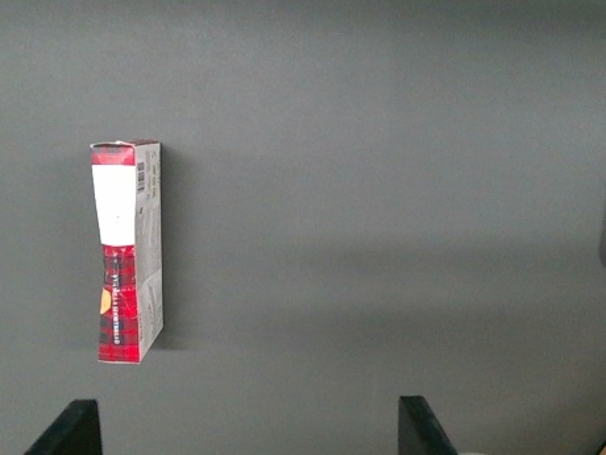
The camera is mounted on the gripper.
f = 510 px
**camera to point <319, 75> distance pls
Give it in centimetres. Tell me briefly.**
In this image, the depth of point <319, 75> is roughly 51.6 centimetres.

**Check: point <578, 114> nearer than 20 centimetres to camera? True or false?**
False.

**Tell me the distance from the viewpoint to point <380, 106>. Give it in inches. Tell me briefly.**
Point <380, 106> has a depth from the camera of 20.7 inches.

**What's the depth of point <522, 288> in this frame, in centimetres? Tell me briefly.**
In this image, the depth of point <522, 288> is roughly 57.0 centimetres.

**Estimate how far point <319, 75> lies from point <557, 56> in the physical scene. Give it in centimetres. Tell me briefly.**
Taking depth into account, point <557, 56> and point <319, 75> are 24.0 centimetres apart.

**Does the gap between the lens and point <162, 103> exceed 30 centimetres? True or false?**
True.

